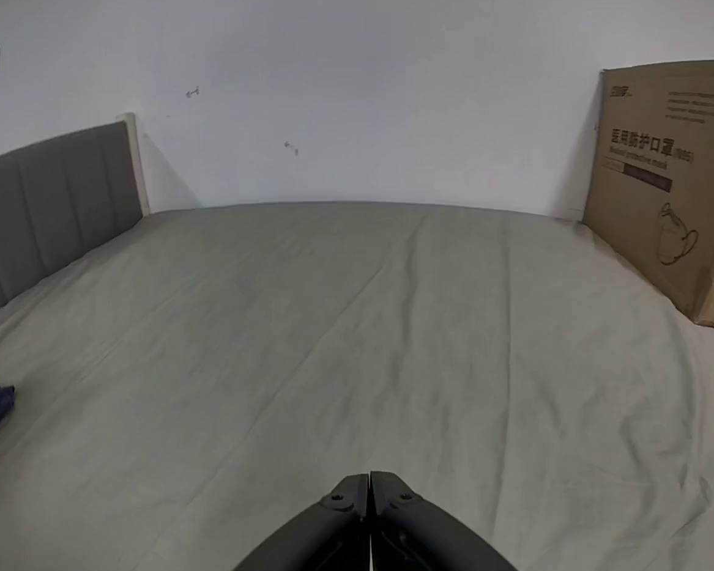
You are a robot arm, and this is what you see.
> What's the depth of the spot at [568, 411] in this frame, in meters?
About 0.289 m.
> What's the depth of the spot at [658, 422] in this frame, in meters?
About 0.256 m.
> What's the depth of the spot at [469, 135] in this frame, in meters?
About 0.921 m.
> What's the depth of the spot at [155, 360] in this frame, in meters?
About 0.379 m.
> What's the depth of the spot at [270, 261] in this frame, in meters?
About 0.630 m.
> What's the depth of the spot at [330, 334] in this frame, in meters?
About 0.419 m.
